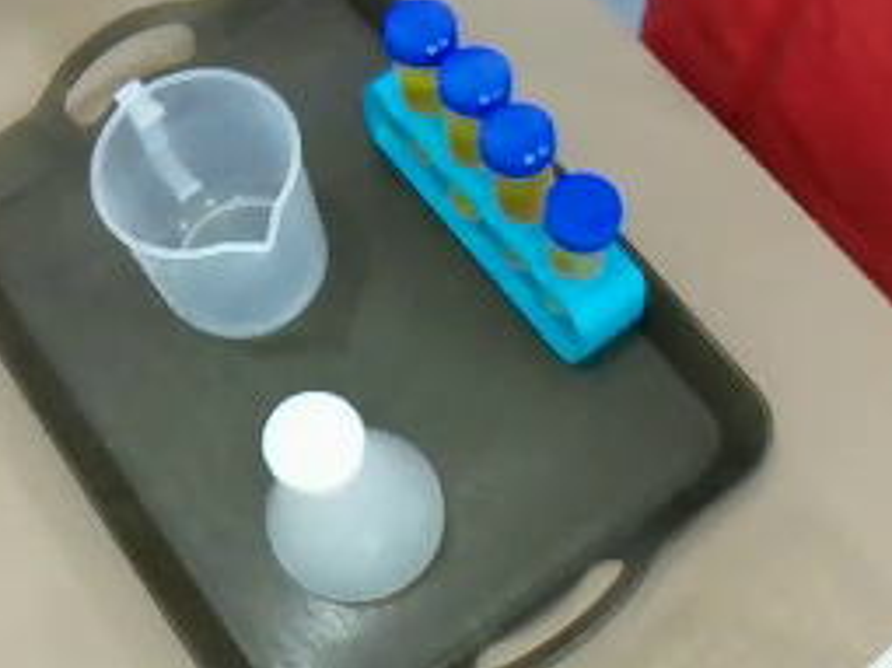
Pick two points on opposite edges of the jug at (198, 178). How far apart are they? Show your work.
Physical span ≈ 13.1 cm
Endpoints: (173, 75), (237, 337)
Span in the image = √((237 − 173)² + (337 − 75)²) = 270 px
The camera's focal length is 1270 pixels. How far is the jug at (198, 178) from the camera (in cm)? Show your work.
Distance from the camera = focal length × physical span / span in the image = 1270 × 13.1 / 270 = 61.6 cm
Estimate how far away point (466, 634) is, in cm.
58.3
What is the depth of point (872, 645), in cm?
56.8
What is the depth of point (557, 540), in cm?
59.6
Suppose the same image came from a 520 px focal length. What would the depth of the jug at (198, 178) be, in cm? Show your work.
Distance from the camera = focal length × physical span / span in the image = 520 × 13.1 / 270 = 25.2 cm
